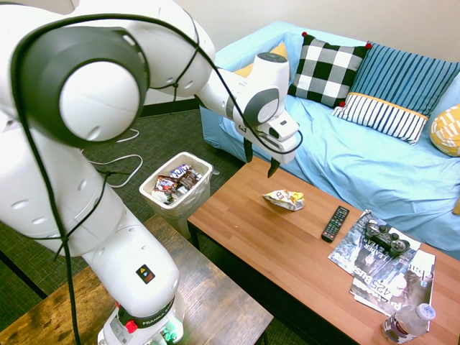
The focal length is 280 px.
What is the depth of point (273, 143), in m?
0.730
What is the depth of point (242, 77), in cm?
60.6
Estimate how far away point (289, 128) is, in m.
0.681
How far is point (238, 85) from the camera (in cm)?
58.6
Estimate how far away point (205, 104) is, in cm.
64.7
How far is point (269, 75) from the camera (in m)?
0.590
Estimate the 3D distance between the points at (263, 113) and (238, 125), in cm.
22.6
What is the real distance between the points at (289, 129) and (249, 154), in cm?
20.2
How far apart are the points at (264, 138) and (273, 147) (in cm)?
3.7
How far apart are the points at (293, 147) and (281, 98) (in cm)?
13.3
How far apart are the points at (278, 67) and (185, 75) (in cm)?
28.4
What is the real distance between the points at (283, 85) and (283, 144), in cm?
14.1
